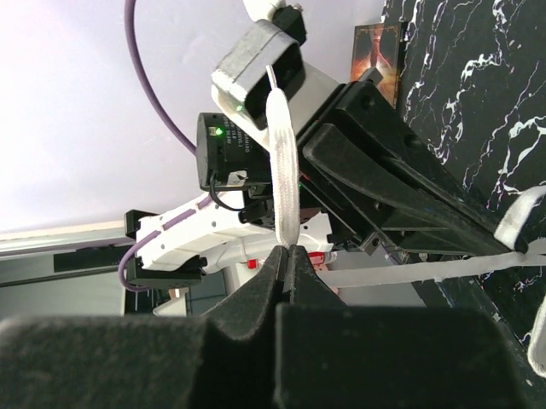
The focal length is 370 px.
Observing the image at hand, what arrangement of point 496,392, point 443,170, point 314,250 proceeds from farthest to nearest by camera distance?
1. point 314,250
2. point 443,170
3. point 496,392

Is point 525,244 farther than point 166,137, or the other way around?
point 166,137

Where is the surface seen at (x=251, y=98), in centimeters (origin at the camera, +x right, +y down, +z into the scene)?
(-1.0, -5.1, 18.0)

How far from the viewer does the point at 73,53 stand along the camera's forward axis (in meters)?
0.622

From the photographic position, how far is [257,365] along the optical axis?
4.7 cm

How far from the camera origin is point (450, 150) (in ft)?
1.577

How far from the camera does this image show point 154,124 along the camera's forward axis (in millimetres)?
733

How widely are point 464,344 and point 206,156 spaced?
0.813 ft

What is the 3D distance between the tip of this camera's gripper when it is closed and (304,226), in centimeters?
39.4

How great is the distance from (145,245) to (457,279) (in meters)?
0.414

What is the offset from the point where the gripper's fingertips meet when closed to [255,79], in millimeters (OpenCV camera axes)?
(-14, -78, 26)

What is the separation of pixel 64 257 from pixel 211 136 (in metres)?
0.846

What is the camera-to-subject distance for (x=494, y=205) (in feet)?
1.359

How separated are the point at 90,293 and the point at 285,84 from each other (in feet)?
10.906

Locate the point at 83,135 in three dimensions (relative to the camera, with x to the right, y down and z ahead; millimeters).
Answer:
(-352, -128, 724)

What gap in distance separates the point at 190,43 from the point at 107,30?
125mm

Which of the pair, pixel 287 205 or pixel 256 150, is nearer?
pixel 287 205

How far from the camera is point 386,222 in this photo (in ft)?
0.733

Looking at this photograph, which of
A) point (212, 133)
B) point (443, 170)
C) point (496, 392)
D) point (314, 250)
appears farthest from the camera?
point (314, 250)

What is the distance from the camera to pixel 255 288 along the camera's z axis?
95mm

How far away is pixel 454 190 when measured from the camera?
0.187 meters

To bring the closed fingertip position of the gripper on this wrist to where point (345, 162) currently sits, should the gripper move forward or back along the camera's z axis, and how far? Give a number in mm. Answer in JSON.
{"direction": "forward", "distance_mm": 48}

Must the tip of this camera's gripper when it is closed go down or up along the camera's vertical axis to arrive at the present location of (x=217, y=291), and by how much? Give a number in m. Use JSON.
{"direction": "down", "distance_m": 0.613}

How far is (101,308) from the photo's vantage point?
9.881ft

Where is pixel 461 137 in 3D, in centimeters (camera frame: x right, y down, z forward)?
(24.5, -8.7, 45.9)

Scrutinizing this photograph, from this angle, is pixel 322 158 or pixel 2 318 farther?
pixel 2 318

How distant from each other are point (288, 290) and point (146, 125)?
0.704 metres
